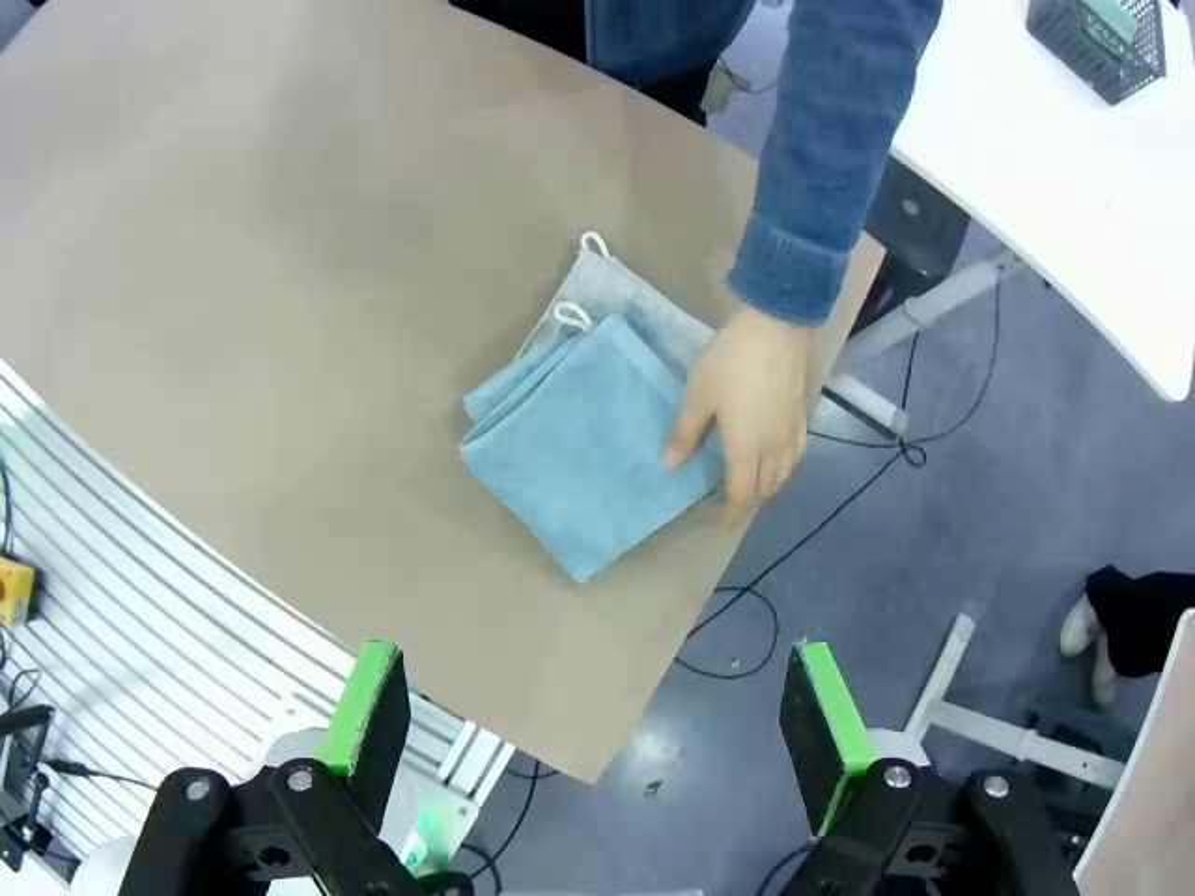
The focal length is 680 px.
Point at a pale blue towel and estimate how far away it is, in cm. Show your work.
Pixel: (566, 439)
Endpoints: (526, 354), (656, 529)
Size in the image = √((656 - 526)² + (529 - 354)²) = 218 px
Physical size ≈ 17.6 cm
Distance from the camera = focal length × physical size / size in the image = 680 × 17.6 / 218 = 54.9 cm
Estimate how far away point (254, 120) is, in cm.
57.8
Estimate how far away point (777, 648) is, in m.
1.487
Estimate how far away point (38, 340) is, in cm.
52.5
